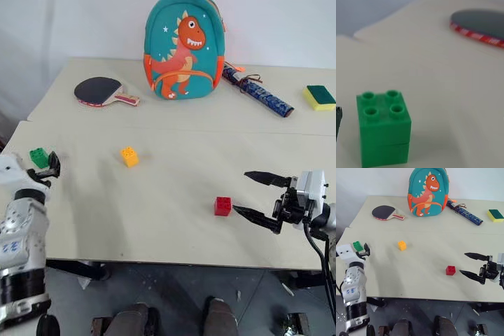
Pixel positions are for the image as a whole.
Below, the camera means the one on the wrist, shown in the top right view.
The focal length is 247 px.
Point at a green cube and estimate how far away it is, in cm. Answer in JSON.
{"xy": [384, 128], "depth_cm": 13.8}
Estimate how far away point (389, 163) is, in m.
0.154
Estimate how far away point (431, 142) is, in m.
0.171
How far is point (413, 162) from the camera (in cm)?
15.6
